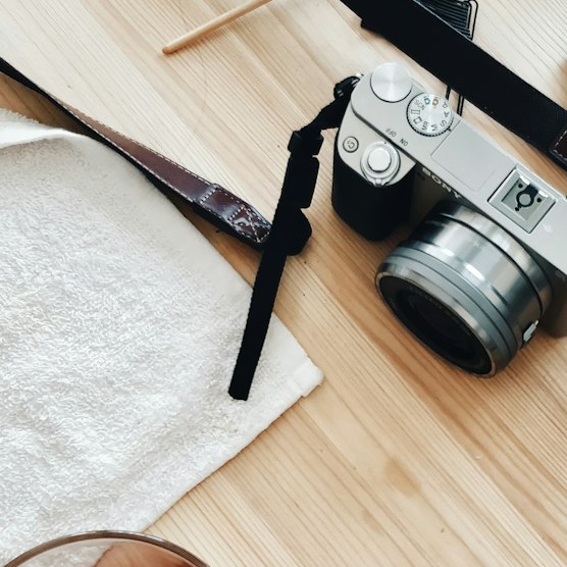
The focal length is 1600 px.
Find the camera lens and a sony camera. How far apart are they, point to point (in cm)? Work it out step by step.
Camera lens: pixel (465, 289), depth ≈ 58.2 cm
Sony camera: pixel (463, 225), depth ≈ 58.9 cm
Difference in the image plane ≈ 2.4 cm
Depth difference = 58.9 - 58.2 = 0.7 cm
Total distance = √(difference in the image plane² + depth difference²) = √(2.4² + 0.7²) = 2.5 cm
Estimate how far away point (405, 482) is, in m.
0.622
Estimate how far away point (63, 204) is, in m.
0.633
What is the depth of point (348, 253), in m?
0.640
